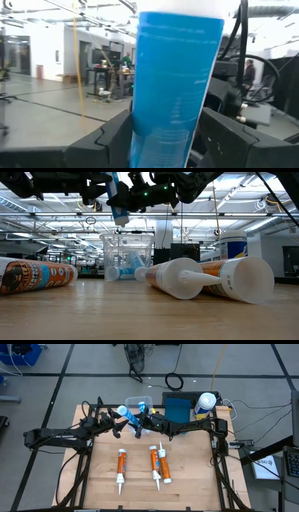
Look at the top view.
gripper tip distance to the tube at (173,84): 4 centimetres
